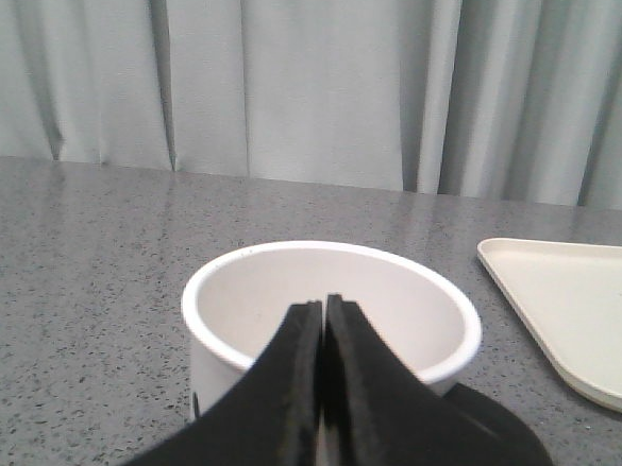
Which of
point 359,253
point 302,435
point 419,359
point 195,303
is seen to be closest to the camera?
point 302,435

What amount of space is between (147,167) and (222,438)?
1.979 ft

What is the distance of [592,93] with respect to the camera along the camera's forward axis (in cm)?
59.2

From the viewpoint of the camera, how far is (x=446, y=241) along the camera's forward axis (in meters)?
0.476

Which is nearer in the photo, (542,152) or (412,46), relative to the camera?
(412,46)

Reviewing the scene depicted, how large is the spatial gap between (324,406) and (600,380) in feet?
0.808

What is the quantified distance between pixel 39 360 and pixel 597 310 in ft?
1.148

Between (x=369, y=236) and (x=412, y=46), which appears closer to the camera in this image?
(x=369, y=236)

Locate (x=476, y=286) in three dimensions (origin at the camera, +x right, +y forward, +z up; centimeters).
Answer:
(12.5, 39.3, -4.0)

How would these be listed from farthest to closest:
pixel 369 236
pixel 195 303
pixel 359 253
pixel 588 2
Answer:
pixel 588 2 > pixel 369 236 > pixel 359 253 > pixel 195 303

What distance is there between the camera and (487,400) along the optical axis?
7.57 inches

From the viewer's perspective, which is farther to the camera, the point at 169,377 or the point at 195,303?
the point at 169,377

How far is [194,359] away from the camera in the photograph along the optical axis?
153 mm

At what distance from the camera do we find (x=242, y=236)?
1.484 feet

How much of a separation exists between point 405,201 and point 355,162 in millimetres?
81

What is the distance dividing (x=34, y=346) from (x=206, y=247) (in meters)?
0.160

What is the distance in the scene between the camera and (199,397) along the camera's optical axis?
0.155 metres

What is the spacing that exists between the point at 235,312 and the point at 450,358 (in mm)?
85

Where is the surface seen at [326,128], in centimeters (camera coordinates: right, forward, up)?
(1.9, 61.1, 12.3)

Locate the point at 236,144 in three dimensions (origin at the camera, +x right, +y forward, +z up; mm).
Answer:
(-88, 615, 104)

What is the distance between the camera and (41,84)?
605mm

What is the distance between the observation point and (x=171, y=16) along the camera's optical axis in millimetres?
550

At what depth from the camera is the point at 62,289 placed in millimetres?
342
